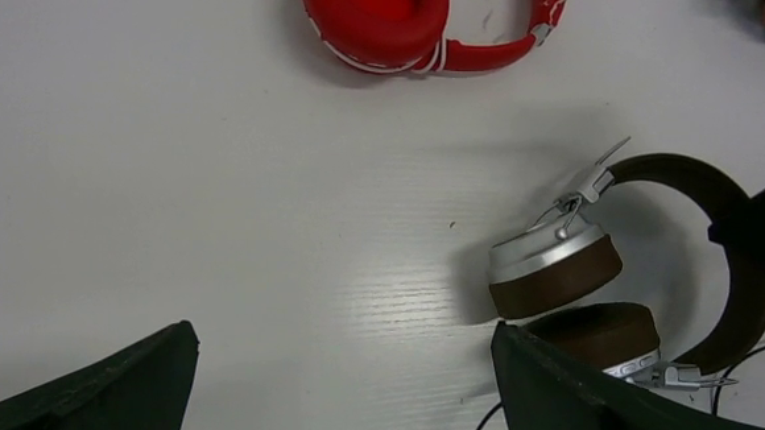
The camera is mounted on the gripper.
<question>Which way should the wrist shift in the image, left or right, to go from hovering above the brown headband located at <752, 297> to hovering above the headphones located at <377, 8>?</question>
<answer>Left</answer>
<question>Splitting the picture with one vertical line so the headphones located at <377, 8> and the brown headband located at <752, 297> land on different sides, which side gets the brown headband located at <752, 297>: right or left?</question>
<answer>Right</answer>
